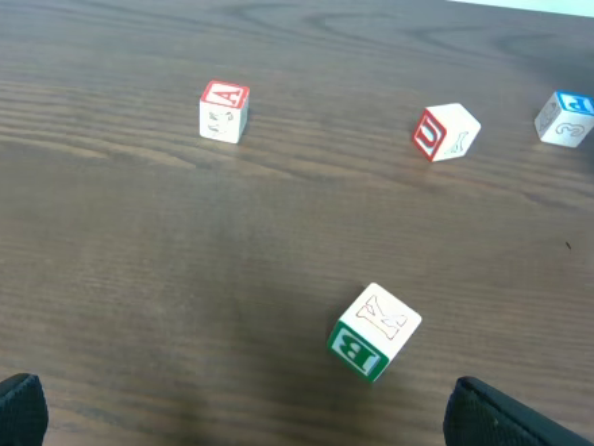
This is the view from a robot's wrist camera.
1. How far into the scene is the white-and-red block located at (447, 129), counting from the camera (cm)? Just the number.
31.0
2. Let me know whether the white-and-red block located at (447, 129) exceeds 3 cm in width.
yes
